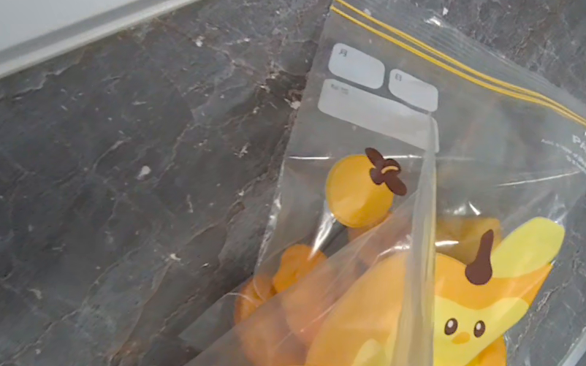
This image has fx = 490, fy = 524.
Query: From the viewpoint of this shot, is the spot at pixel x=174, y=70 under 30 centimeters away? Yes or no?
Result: Yes.
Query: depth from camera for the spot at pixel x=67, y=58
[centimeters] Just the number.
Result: 21.4
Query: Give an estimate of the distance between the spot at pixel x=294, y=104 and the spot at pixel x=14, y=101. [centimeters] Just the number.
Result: 10.4
